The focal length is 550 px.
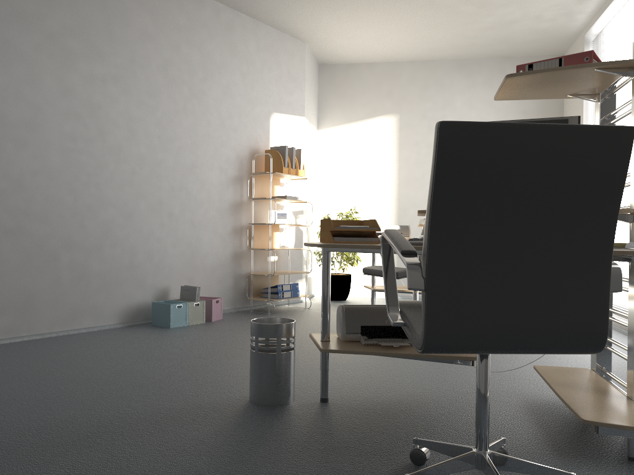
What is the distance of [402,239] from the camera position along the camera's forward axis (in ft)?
5.31

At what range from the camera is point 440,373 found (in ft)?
10.2

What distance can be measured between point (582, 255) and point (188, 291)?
379 cm

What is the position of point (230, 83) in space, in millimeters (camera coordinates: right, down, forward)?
(-849, -1519, 5398)

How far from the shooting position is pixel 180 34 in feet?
16.1

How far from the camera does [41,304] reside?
3954 mm

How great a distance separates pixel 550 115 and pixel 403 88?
179 cm

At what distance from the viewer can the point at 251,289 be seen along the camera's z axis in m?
5.48

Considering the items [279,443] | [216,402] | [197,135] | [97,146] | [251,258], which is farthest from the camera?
[251,258]

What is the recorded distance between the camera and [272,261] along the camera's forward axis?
233 inches

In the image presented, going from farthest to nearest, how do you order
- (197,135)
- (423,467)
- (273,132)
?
(273,132)
(197,135)
(423,467)

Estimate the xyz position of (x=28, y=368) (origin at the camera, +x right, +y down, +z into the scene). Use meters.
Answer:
(-1.60, 0.73, 3.05)

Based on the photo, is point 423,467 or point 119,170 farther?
point 119,170

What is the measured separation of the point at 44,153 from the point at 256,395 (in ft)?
8.56

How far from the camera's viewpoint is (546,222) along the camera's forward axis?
139cm

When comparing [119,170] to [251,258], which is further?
[251,258]

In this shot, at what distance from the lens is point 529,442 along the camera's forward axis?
2.06m

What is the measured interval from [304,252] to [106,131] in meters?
2.77

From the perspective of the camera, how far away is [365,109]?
701 centimetres

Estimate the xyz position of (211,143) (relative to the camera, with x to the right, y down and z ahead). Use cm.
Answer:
(-100, -89, 521)

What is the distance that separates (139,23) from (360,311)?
11.1ft

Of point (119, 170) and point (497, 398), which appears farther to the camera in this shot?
point (119, 170)

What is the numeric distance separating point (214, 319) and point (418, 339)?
3.59 m
